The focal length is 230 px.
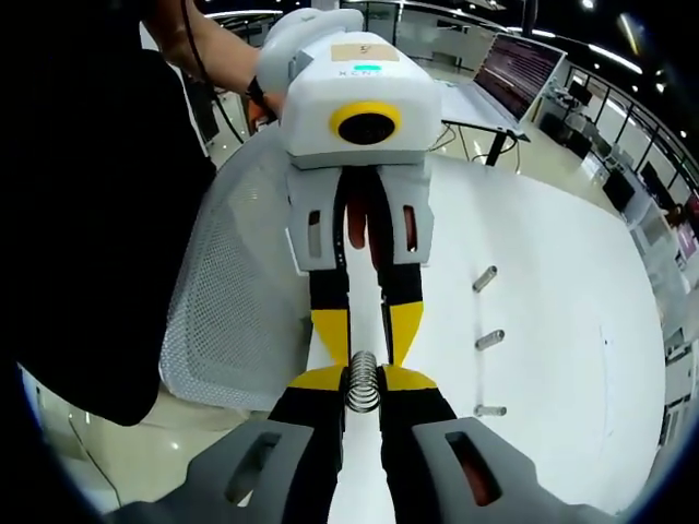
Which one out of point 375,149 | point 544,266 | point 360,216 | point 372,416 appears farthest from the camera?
point 544,266

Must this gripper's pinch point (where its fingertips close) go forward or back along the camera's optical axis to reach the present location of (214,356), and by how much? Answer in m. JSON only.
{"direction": "forward", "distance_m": 0.042}

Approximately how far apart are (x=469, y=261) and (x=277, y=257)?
29.7cm

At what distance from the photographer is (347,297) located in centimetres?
12.9

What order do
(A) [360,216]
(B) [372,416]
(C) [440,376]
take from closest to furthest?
1. (A) [360,216]
2. (B) [372,416]
3. (C) [440,376]

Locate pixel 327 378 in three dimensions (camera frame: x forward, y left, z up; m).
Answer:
(0.093, 0.014, -0.049)

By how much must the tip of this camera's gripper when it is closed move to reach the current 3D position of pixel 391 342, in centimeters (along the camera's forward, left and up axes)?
(0.6, -1.5, 1.6)

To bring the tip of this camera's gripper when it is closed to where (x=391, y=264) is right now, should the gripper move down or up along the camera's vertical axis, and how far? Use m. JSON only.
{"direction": "up", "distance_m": 0.063}

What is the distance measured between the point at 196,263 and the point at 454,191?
471 mm

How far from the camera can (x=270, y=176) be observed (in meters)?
0.306

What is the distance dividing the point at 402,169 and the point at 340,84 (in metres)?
0.070

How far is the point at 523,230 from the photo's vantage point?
1.291 ft

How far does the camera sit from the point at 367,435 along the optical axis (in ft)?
0.721

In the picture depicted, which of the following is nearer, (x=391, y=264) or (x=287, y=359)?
(x=391, y=264)

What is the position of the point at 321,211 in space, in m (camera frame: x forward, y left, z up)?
(0.127, 0.021, 0.031)

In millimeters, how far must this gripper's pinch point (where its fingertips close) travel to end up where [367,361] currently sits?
6

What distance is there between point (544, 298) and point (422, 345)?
25.5 centimetres

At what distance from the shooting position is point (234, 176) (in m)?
0.247

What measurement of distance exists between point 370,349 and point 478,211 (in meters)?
0.344

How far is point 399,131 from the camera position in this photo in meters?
0.085

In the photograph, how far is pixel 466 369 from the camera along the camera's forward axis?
10.26 inches

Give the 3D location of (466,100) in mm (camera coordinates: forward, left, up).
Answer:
(427, -273, 419)

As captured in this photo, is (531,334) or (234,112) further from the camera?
(234,112)

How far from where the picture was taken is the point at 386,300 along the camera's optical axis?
13.1 centimetres

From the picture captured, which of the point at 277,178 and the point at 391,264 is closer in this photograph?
the point at 391,264

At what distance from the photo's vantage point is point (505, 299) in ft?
1.026

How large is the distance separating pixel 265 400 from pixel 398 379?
0.180 metres
